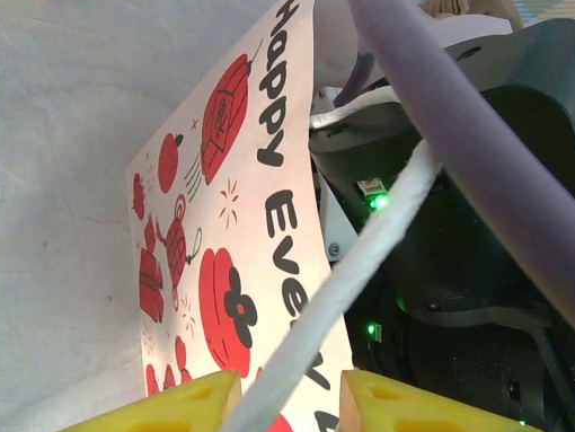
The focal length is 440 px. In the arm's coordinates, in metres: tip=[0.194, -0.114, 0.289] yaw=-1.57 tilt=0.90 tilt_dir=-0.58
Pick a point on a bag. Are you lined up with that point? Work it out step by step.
Bag: pixel (227, 181)
Where the gripper would land if lowered straight down: (69, 362)
Offset right in the picture ≈ 0.017 m
Offset up in the picture ≈ 0.073 m
Picture right, in the arm's axes = (cos(yaw), sin(yaw)) = (cos(-1.57), sin(-1.57)) = (0.001, -1.000)
Picture up, in the arm's axes = (-sin(yaw), cos(yaw)) = (1.000, 0.001)
Move = offset right · picture right + offset up · picture up = 0.017 · (0.001, -1.000) + 0.073 · (1.000, 0.001) = (0.073, -0.017) m
New position = tip + move = (0.194, -0.114) + (0.073, -0.017) = (0.267, -0.131) m
Distance to move = √(0.073² + (-0.017)²) = 0.075 m
Lined up (within 0.02 m)? 0.075 ≥ 0.02, so no
